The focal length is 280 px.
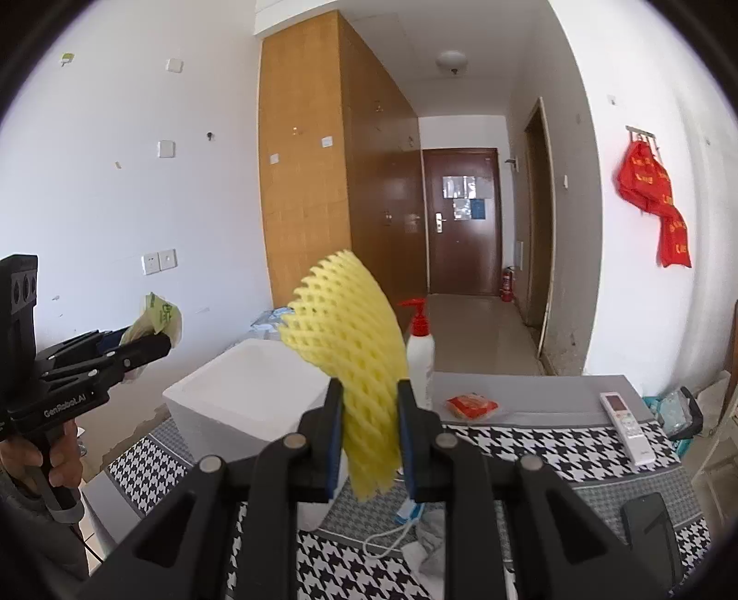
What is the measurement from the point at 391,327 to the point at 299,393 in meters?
0.297

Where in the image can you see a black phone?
[651,522]

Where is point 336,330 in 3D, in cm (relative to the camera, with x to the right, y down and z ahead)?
(-1.4, 0.7, 11.9)

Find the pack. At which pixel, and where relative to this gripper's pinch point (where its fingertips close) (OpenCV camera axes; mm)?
[159,319], offset (-140, -33, 21)

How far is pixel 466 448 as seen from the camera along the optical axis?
0.075 m

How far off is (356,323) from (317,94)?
1678 mm

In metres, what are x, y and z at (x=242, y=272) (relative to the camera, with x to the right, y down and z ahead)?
(-0.719, -0.237, 1.480)

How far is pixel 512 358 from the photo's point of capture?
2.042 metres

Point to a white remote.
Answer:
[627, 425]

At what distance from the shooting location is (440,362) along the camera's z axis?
6.935 feet

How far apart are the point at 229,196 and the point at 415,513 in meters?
1.591

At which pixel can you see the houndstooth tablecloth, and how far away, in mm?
(544, 448), 325 mm

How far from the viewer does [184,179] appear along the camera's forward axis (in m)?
1.020

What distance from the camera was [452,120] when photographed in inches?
120.26

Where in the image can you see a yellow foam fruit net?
(355,365)

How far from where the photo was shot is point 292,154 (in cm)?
139.0

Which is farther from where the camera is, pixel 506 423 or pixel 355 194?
pixel 355 194

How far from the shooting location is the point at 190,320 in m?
1.168

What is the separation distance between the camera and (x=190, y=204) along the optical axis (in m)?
1.088

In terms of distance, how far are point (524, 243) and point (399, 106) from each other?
195.0 cm

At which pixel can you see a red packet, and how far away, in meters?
(471,406), 0.421 meters

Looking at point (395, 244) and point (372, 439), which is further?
point (395, 244)

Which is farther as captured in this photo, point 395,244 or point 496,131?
point 496,131
